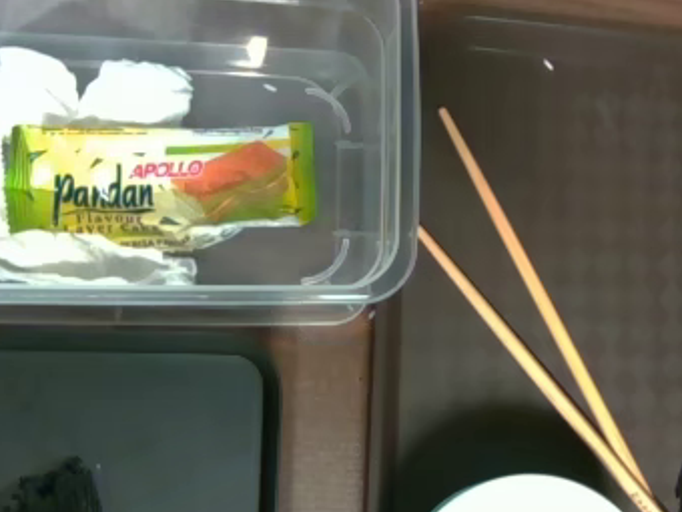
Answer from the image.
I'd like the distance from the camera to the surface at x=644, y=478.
Around 31.7 centimeters
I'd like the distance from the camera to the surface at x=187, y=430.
Around 31.0 centimeters
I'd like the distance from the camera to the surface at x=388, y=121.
Around 24.2 centimeters
